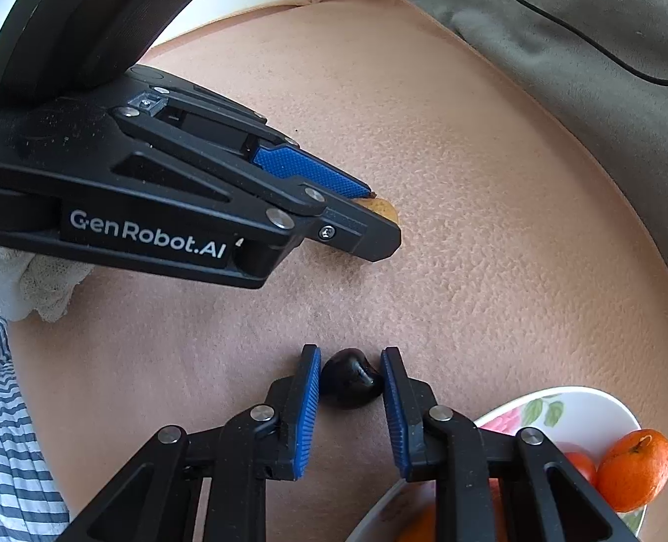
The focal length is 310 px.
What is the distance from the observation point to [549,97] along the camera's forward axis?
157 millimetres

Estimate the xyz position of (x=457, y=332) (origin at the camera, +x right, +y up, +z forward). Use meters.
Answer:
(0.055, -0.028, 0.128)

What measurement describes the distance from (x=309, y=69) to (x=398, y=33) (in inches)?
4.41

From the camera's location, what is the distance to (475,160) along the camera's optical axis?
0.538ft

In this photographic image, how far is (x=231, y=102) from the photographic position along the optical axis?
0.124 metres

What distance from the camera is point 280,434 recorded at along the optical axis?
0.071 meters

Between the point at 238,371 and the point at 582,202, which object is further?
the point at 582,202

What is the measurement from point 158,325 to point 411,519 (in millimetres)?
136

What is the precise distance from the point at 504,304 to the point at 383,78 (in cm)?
17.9

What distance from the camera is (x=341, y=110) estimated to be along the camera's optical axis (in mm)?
180

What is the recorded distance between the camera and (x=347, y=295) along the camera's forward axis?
13.5cm

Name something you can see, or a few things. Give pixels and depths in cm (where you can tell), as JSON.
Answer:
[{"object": "mandarin", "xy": [634, 468]}, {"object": "brown fruit", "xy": [385, 208]}, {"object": "white flowered bowl", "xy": [567, 396], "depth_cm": 8.8}, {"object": "small glossy black fruit", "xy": [351, 383], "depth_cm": 10.7}]

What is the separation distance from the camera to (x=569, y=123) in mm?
154

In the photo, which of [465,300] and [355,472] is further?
[465,300]

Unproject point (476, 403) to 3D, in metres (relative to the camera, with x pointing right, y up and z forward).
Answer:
(0.063, -0.059, 0.115)

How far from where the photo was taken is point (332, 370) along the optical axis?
0.364ft

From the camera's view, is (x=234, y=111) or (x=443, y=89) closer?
(x=234, y=111)
